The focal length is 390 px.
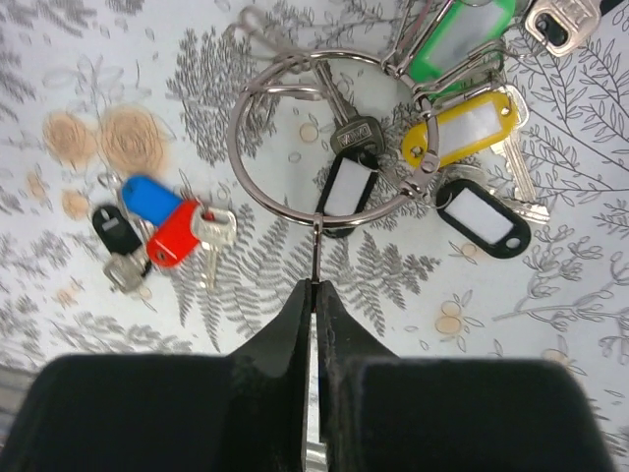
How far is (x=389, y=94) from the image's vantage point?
17.0cm

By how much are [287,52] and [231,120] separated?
0.130 feet

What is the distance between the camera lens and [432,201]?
182 mm

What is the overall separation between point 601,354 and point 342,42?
0.196 m

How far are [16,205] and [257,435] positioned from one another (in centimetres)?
27.2

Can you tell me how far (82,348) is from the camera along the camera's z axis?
268 millimetres

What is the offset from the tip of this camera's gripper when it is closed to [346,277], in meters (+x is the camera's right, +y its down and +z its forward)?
(0.016, 0.001, 0.057)

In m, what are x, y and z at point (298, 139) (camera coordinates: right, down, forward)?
(-0.009, -0.049, 0.186)

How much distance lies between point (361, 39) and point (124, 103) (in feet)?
0.409

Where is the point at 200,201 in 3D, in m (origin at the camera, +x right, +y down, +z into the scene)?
(-0.064, -0.021, 0.208)

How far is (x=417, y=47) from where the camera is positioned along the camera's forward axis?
0.161 meters

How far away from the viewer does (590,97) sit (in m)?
0.155

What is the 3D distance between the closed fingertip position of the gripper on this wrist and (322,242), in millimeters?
55

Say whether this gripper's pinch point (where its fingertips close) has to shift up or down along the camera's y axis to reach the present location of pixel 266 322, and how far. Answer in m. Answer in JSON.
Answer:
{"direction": "down", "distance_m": 0.029}

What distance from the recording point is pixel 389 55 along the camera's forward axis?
0.164 meters

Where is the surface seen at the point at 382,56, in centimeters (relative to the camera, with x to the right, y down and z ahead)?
(2.8, -7.9, 16.5)

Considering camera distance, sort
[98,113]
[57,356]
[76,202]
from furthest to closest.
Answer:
[57,356]
[76,202]
[98,113]

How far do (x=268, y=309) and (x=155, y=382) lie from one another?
0.632 ft

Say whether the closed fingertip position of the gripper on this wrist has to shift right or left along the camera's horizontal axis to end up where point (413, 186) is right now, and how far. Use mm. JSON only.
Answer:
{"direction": "right", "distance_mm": 40}

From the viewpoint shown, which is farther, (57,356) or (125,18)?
(57,356)

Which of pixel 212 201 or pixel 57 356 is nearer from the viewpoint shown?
pixel 212 201

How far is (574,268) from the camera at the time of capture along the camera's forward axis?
17.9 centimetres

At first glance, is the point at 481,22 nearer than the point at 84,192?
Yes

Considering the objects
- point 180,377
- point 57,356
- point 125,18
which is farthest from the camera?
point 57,356

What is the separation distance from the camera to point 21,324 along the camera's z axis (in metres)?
0.273

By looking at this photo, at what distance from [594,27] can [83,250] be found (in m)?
0.283

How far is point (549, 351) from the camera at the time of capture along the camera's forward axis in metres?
0.196
